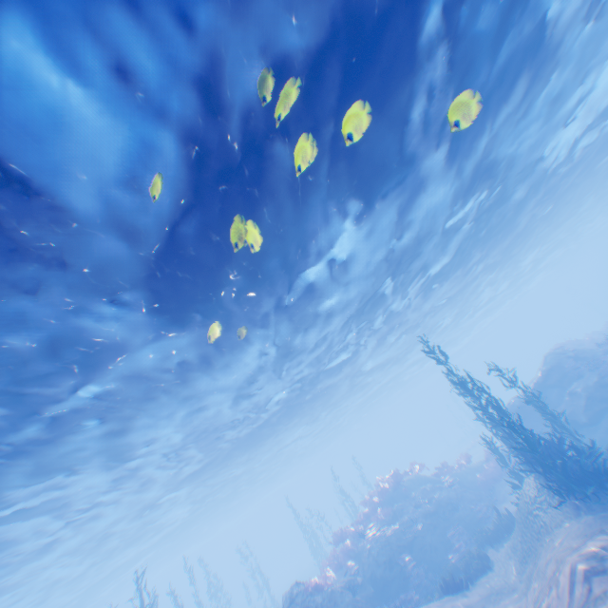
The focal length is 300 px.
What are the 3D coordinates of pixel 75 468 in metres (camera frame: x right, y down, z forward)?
(-10.19, 7.35, 13.56)

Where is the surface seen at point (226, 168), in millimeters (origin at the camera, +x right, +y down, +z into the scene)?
(-1850, -3235, 7266)

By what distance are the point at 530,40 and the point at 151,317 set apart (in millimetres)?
14928

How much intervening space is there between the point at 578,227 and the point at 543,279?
24423 millimetres

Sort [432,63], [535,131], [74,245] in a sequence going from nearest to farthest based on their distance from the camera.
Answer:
[74,245] → [432,63] → [535,131]

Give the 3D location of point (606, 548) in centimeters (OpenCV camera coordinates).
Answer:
(575, 465, 577)

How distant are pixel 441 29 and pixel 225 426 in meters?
21.5

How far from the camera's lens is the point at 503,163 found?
14844 millimetres

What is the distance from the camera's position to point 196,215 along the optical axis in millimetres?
7719

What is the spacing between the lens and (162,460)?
18.5m

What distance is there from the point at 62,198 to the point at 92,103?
74.5 inches

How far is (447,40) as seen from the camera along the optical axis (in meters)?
8.05

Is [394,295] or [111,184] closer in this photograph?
[111,184]

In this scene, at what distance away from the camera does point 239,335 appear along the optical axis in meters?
10.9

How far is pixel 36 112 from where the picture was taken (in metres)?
4.84

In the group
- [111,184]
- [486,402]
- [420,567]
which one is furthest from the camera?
[420,567]

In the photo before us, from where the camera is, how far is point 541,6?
8.95 meters

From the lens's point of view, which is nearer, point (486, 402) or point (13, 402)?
point (13, 402)

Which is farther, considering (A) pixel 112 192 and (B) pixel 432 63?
(B) pixel 432 63

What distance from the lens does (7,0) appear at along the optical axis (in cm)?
396

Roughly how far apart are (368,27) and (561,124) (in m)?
14.7

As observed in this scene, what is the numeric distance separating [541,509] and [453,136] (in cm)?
1339

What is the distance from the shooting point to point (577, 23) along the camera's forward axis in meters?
10.4
